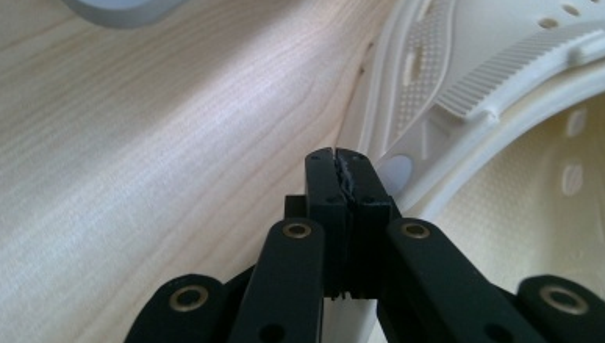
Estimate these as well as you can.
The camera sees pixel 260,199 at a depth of 14.0 cm.
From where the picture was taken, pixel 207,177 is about 13.6 cm away.
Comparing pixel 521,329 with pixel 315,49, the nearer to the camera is pixel 521,329.
